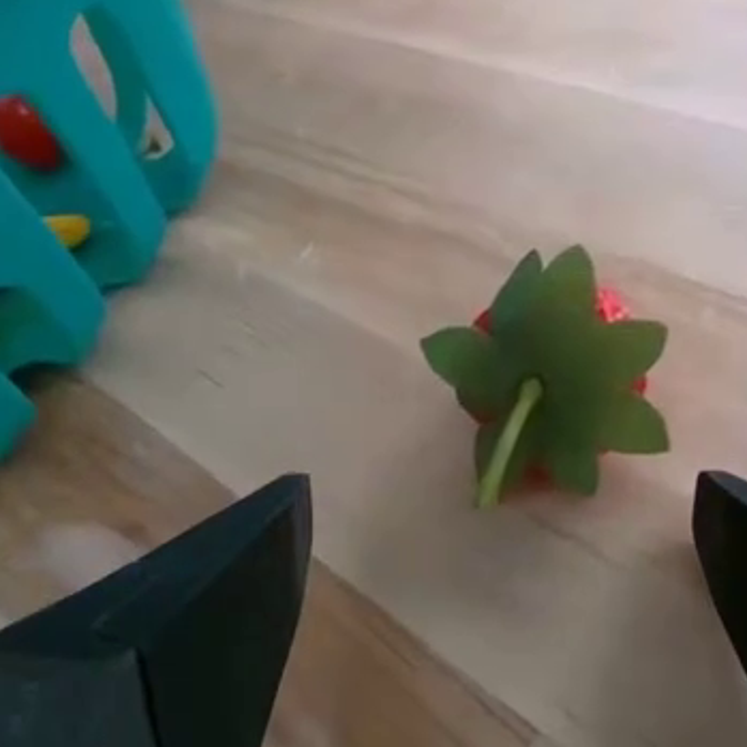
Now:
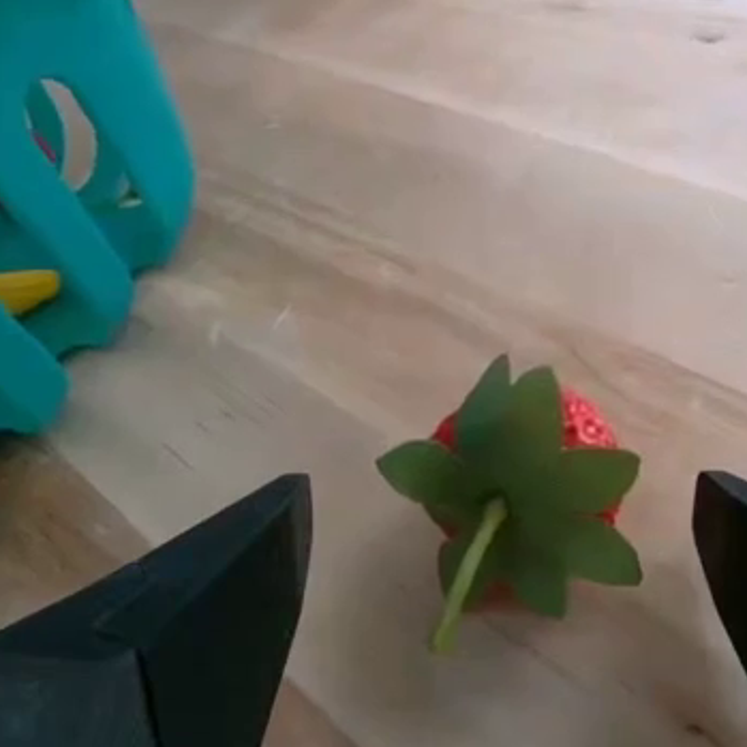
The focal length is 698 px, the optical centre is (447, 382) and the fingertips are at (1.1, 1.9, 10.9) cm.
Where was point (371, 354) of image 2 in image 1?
[393, 280]
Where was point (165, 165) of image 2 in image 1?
[192, 109]
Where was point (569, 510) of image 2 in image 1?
[600, 385]
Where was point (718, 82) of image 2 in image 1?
[720, 27]
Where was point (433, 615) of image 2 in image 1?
[471, 490]
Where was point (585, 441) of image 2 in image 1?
[613, 323]
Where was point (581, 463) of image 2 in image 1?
[611, 337]
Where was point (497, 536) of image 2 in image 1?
[533, 411]
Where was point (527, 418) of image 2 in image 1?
[560, 301]
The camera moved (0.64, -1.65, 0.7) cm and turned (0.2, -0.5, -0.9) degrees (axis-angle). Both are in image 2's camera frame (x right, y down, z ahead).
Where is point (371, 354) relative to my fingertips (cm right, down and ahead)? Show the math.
Match in image 1: (393, 280)
Lens distortion: small
Corrected for the turn = (393, 280) rotated by (-0.2, 0.5, 0.9) degrees = (401, 282)
Parallax in y = 282 - 354 = -72 px
Pixels from centre = 282 - 382 = -100 px
Depth = (focal length × move down - pixels from centre × move ahead) / parallax = (698 × (-1.65) - (-100) × 0.7) / (-72) = (-1151.7 - (-70)) / (-72) = -1081.7 / (-72) = 15.0 cm
Right of the camera = (x - centre x) × depth / focal length = (371 - 447) × 15.0 / 698 = -1.6 cm
Down from the camera = (y - centre y) × depth / focal length = (354 - 382) × 15.0 / 698 = -0.6 cm
Offset = (right, down, depth) - fingertips = (-1.6, -0.6, 15.0) - (1.1, 1.9, 10.9) = (-2.7, -2.5, 4.1) cm
Would closing now pinch that exact spot? no
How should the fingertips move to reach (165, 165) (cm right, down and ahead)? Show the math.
Match in image 1: (192, 109)
Lens distortion: small
Corrected for the turn = (192, 109) rotated by (-0.2, 0.5, 0.9) degrees = (203, 109)
Parallax in y = 109 - 165 = -56 px
Pixels from centre = 109 - 382 = -273 px
Depth = (focal length × move down - pixels from centre × move ahead) / parallax = (698 × (-1.65) - (-273) × 0.7) / (-56) = (-1151.7 - (-191.1)) / (-56) = -960.6 / (-56) = 17.2 cm
Right of the camera = (x - centre x) × depth / focal length = (165 - 447) × 17.2 / 698 = -6.9 cm
Down from the camera = (y - centre y) × depth / focal length = (165 - 382) × 17.2 / 698 = -5.3 cm
Offset = (right, down, depth) - fingertips = (-6.9, -5.3, 17.2) - (1.1, 1.9, 10.9) = (-8.0, -7.2, 6.3) cm
Would closing now pinch that exact spot? no
